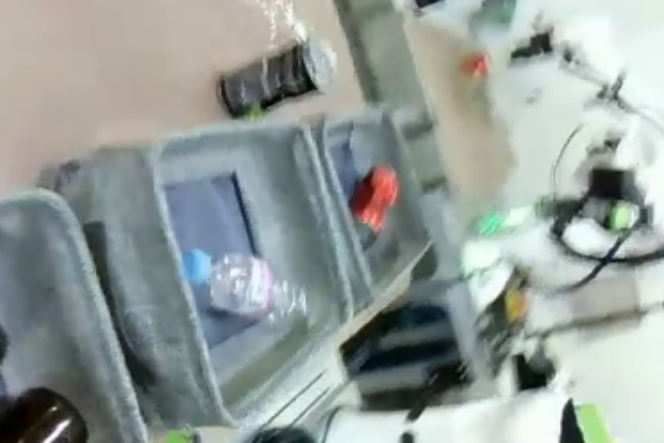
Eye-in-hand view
From the image, the width of the black can is estimated at 53 millimetres.
Along its longest axis, the black can measures 133 millimetres.
The black can has a depth from the camera of 668 millimetres.
